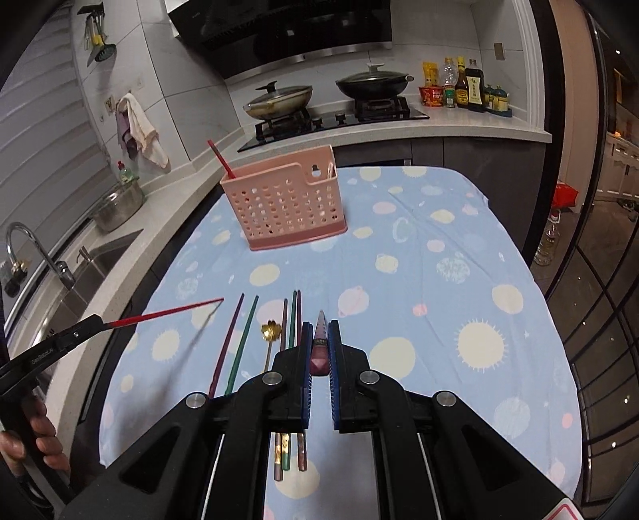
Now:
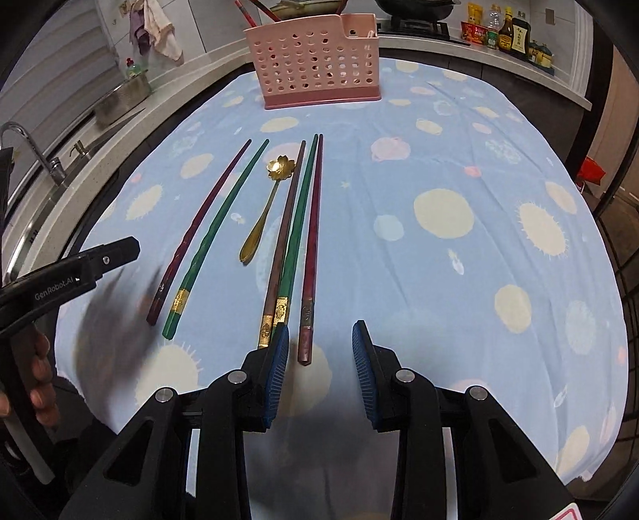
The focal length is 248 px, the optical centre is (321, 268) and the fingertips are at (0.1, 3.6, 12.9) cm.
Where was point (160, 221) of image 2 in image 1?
[184, 367]
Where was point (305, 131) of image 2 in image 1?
[286, 284]
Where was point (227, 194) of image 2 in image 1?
[235, 352]
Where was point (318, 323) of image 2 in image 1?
[309, 445]
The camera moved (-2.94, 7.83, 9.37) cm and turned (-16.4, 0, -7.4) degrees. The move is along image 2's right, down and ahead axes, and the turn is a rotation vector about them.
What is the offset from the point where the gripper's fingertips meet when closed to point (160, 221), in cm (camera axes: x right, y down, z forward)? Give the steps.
Match in image 1: (184, 367)
Lens distortion: too large to triangulate
Depth ~ 22.4 cm
Right of the camera ~ -17.4 cm
Down from the camera ~ -5.2 cm
Offset = (right, down, depth) - fingertips = (-17.4, -5.2, 22.4) - (0.1, 3.6, 12.9) = (-17.5, -8.8, 9.5) cm
Between the fingers? no
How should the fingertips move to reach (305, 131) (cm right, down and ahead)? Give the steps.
Match in image 1: (286, 284)
Lens distortion: too large to triangulate
Depth ~ 26.7 cm
Right of the camera ~ -1.9 cm
Down from the camera ~ -16.7 cm
Offset = (right, down, depth) - fingertips = (-1.9, -16.7, 26.7) - (0.1, 3.6, 12.9) = (-2.0, -20.3, 13.8) cm
Between the fingers? no
